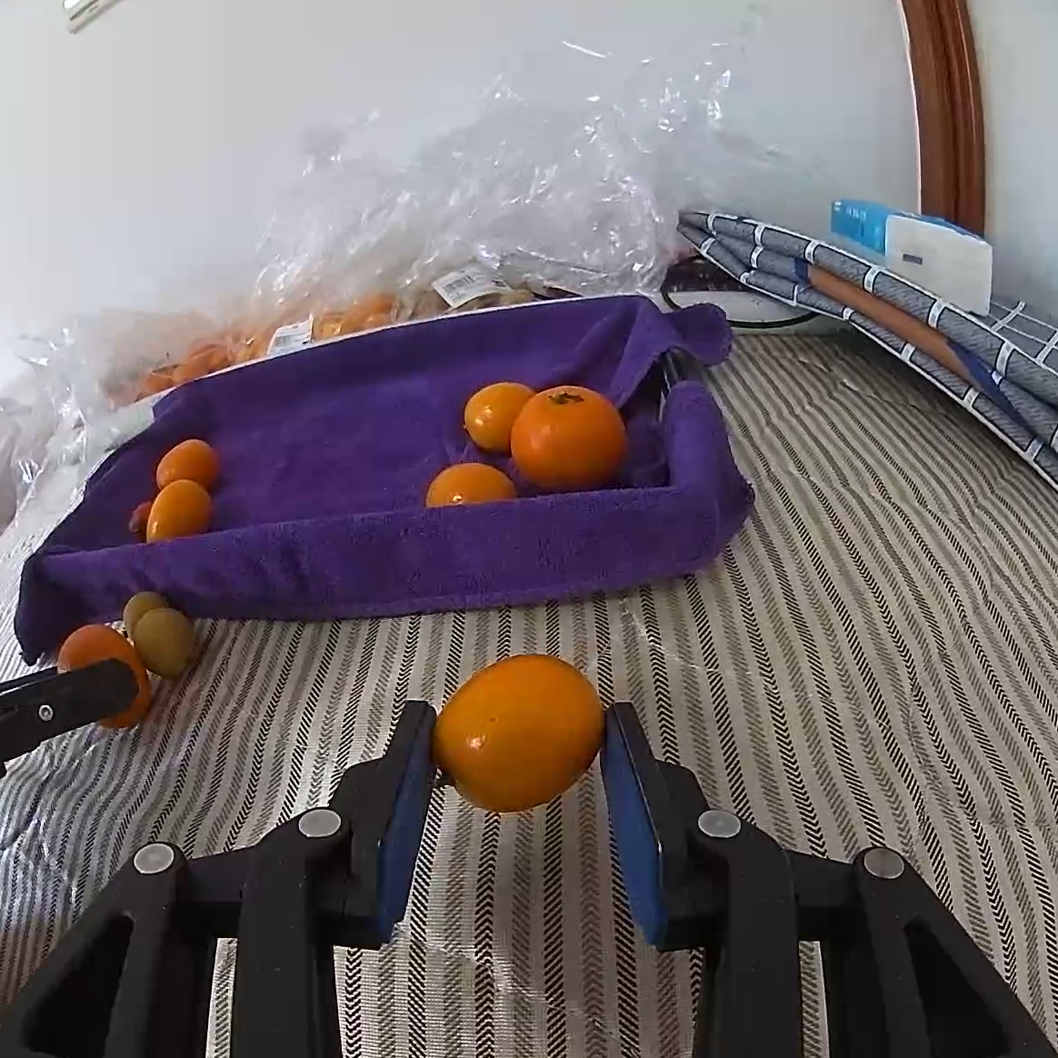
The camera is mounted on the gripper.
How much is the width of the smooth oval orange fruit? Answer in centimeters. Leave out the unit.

3.4

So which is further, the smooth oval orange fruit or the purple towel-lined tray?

purple towel-lined tray

